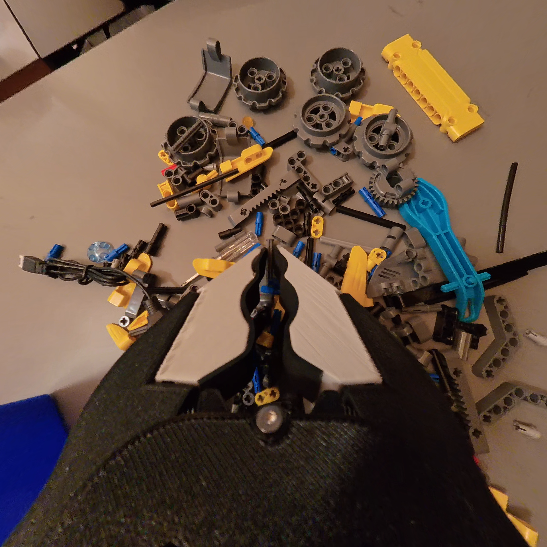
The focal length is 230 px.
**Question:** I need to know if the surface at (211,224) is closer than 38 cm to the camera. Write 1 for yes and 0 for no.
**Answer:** 1

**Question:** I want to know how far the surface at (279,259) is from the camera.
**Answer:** 12.3 cm

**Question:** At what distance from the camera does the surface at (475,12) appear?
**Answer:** 18.0 cm

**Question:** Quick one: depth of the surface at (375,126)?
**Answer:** 15.7 cm

